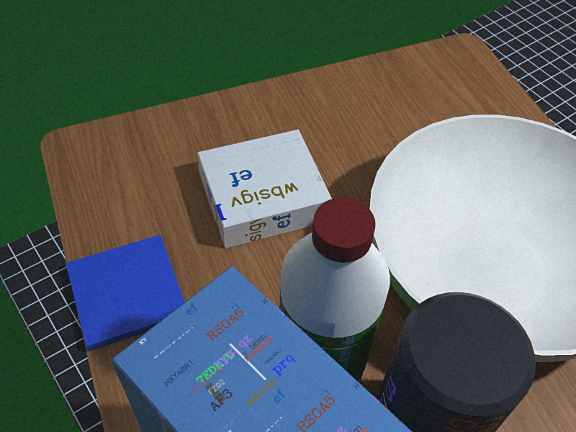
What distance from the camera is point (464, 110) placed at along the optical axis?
596mm

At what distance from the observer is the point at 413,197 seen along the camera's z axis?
50.7cm

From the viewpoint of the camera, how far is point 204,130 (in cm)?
57.1

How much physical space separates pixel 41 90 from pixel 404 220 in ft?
5.243

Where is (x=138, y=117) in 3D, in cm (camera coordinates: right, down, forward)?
(-13.0, -8.6, 57.9)

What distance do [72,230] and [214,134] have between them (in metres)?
0.145

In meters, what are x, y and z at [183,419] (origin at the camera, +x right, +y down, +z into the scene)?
(-0.039, 0.077, 0.251)

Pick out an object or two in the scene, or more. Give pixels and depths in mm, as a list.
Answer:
- tile (124, 291): 466 mm
- can (458, 366): 318 mm

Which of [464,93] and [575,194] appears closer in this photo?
[575,194]

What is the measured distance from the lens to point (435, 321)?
33.2 cm

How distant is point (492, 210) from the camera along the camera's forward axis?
0.522 metres

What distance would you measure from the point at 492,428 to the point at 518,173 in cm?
24.9

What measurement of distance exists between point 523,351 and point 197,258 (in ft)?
0.824

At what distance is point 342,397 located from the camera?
0.258m

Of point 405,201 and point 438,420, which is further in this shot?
point 405,201

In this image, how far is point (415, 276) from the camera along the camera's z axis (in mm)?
478

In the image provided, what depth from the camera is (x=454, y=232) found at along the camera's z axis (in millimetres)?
510

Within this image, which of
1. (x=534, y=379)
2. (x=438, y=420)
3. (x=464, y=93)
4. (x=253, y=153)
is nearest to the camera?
(x=438, y=420)
